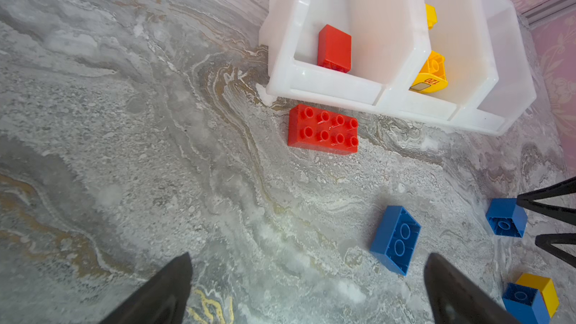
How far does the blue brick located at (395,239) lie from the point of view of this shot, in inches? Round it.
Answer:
9 in.
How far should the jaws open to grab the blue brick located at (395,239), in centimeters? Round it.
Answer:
4 cm.
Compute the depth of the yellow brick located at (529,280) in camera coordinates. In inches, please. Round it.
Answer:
14 in.
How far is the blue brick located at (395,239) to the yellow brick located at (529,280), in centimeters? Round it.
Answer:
28 cm.
